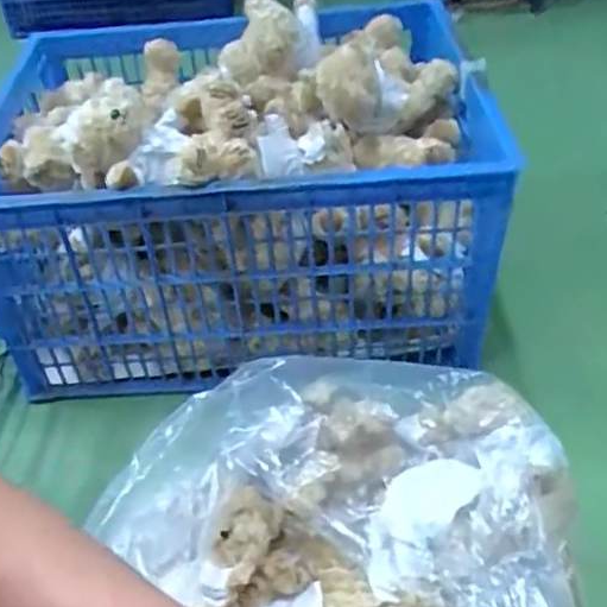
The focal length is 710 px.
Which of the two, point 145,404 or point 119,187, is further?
point 145,404

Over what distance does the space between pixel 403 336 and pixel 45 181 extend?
0.63m

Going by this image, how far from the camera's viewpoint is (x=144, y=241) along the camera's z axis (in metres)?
1.06

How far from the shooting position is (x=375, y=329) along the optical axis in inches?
47.75

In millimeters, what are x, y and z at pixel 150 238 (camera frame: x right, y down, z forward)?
(-231, -99, 1060)

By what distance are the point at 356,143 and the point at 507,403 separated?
0.60 m

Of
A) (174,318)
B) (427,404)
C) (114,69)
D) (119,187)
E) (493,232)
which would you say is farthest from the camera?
(114,69)

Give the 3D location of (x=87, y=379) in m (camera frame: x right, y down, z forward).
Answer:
(-0.383, 0.134, 1.247)

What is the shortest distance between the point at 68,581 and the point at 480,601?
45.1 cm

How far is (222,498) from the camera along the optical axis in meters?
0.86

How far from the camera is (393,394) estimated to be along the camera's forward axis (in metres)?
0.89

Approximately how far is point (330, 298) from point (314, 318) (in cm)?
5.8

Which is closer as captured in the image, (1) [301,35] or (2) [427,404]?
(2) [427,404]

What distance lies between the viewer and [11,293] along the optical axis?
1.13 meters

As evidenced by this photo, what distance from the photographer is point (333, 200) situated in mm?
994

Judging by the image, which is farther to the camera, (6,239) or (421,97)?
(421,97)

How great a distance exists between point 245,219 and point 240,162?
0.291ft

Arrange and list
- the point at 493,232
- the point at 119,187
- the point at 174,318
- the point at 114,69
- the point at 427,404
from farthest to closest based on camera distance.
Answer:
the point at 114,69 → the point at 174,318 → the point at 493,232 → the point at 119,187 → the point at 427,404

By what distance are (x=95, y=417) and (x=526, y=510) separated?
82.6cm

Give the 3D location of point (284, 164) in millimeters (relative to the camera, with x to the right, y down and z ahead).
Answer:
(-29, -213, 1081)

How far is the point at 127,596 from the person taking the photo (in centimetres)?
32.6

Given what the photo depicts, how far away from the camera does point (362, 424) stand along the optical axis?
32.94 inches

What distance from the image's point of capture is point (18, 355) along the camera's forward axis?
1.20 meters
